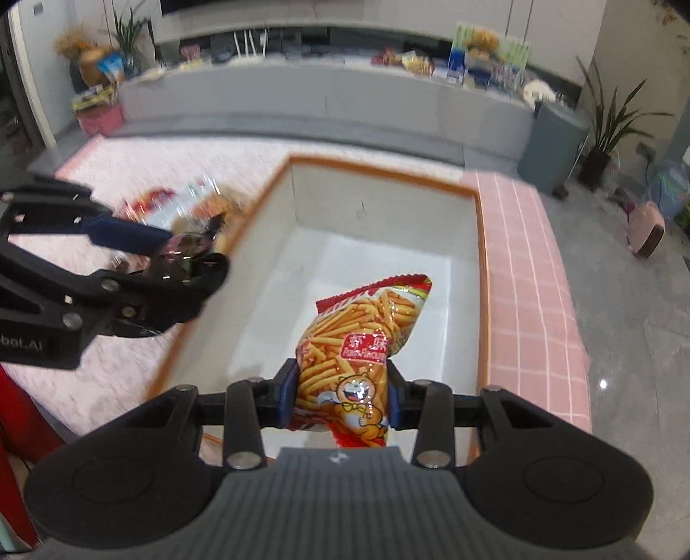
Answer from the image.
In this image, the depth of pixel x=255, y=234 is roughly 30.4 centimetres.
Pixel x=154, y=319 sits 12.0 centimetres from the camera.
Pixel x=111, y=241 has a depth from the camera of 13.9 centimetres.
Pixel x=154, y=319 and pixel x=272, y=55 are 179.9 centimetres apart.
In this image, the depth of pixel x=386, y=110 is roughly 134.5 centimetres.
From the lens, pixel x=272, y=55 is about 136.1 centimetres away.
